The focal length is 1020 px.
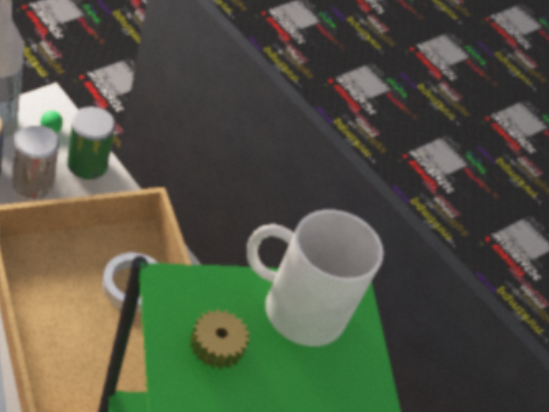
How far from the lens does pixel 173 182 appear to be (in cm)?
206.8

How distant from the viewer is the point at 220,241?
6.586 feet

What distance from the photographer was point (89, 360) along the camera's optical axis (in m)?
1.52

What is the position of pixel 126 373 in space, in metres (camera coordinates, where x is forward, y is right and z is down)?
(1.521, -0.222, 0.254)

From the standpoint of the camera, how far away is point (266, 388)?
3.111 feet

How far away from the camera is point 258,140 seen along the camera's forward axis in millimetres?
1790

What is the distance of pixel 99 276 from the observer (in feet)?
5.33

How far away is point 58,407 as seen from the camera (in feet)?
4.77

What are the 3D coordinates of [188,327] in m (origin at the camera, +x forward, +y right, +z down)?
(0.970, -0.081, 0.116)

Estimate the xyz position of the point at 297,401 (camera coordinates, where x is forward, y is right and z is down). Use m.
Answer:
(0.948, 0.021, 0.180)

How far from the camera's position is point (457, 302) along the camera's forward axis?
1542 mm

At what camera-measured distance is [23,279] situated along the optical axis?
1.58 meters
